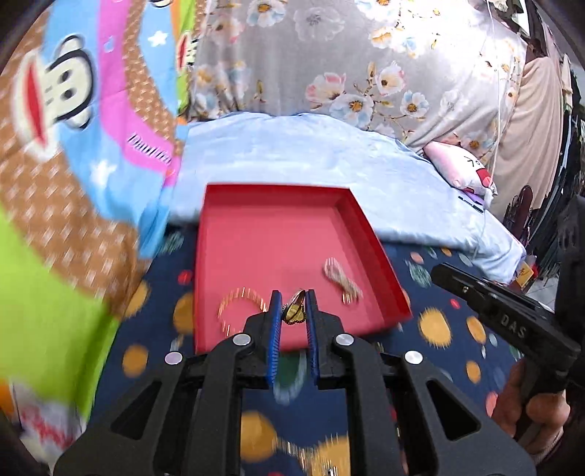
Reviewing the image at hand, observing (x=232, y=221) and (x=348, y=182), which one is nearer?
(x=232, y=221)

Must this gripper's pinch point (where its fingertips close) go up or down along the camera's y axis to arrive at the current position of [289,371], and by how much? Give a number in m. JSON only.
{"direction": "down", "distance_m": 0.106}

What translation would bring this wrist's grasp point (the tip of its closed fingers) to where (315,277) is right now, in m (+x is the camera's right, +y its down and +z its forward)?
(0.031, 0.019, 0.173)

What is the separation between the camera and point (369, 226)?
32.3cm

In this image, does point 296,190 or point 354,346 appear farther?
point 296,190

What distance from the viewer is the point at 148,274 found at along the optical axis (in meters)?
0.271

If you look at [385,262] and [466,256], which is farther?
[466,256]

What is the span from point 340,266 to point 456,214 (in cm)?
53.5

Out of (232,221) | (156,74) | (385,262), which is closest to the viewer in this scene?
(385,262)

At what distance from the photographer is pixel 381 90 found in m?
0.860

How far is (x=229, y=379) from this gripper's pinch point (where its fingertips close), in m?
0.080

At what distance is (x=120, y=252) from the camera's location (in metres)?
0.240

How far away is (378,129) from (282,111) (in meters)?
0.513

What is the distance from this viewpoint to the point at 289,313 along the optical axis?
11.6cm

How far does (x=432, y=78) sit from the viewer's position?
75.0 cm

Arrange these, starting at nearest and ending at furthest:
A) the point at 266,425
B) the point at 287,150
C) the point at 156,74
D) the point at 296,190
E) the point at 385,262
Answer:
1. the point at 266,425
2. the point at 385,262
3. the point at 296,190
4. the point at 156,74
5. the point at 287,150

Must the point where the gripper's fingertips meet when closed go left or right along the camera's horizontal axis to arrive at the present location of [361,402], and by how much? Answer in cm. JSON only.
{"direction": "right", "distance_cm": 1.8}

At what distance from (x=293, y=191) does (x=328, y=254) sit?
117mm

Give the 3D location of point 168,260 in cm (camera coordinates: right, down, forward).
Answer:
(-18.6, 3.3, 29.9)

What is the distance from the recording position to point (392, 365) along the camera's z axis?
62 mm

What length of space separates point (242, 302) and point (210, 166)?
0.340 metres

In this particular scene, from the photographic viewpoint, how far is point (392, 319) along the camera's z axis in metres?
0.261

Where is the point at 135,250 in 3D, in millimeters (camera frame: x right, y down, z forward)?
(-217, 18, 254)

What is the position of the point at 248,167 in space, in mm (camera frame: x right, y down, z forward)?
(-101, -163, 492)

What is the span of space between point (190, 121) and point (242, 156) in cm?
61.0

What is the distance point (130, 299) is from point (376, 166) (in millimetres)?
787

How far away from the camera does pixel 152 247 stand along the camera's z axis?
11.85 inches
